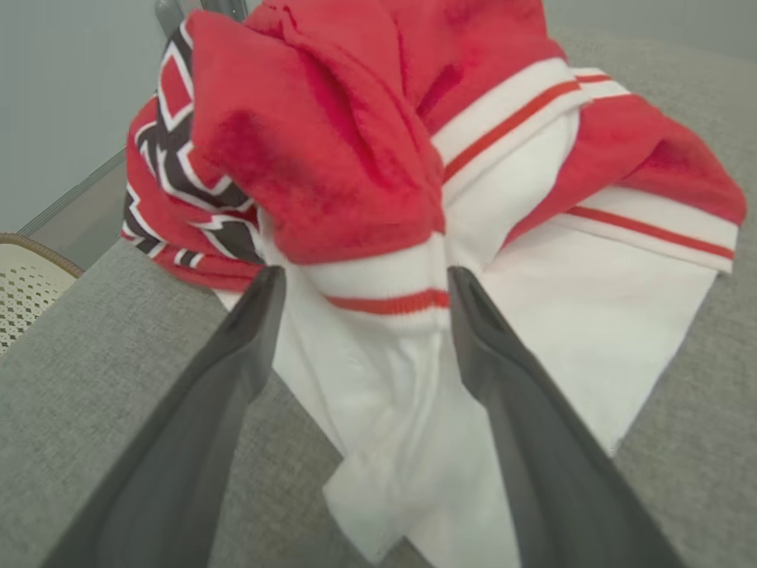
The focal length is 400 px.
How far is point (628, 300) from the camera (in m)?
0.114
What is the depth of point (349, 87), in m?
0.084
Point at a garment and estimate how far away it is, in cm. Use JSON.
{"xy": [403, 148], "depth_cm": 7.7}
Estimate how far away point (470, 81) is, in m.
0.108
